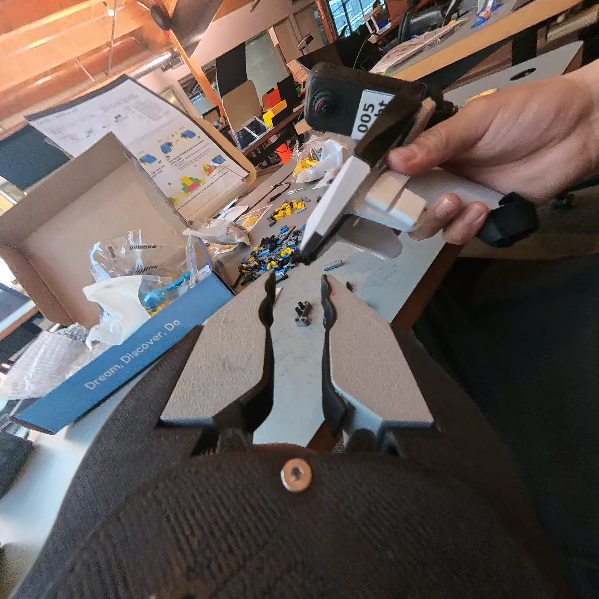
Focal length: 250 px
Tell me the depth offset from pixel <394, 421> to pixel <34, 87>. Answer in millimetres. That's about 4314 millimetres.
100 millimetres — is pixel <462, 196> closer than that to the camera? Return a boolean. False
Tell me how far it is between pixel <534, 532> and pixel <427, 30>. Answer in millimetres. Approximately 1126 millimetres.
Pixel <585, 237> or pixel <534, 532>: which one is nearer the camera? Pixel <534, 532> is the nearer one.
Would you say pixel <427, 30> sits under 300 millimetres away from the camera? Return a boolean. False
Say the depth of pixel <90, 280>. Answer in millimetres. The depth is 526 millimetres.
